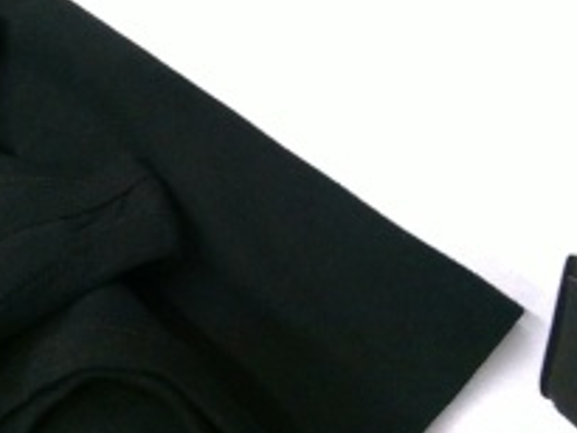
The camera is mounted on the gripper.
How far away from the viewer does the spot at (274, 321) sit, in centimeters? Tell me briefly.
It's 19.8 cm away.
How far away from the viewer does the spot at (361, 186) sit, in centimeters? Tell me briefly.
It's 22.1 cm away.
How far away from the viewer does the spot at (572, 15) sit, in centimeters? Tell me briefly.
It's 24.3 cm away.
How far away from the viewer does the spot at (299, 172) sit, in centimeters? Tell me briefly.
It's 22.0 cm away.
How far away from the viewer does the spot at (139, 37) sit, in centimeters? Tell me briefly.
It's 27.2 cm away.
How far away from the viewer does the spot at (564, 350) sit, in centimeters? Tell me briefly.
It's 9.6 cm away.
Not the pixel distance, the real one: how far is the spot at (564, 350) from the spot at (361, 186), in centimeters? Tell me briefly.
They're about 12.9 cm apart.
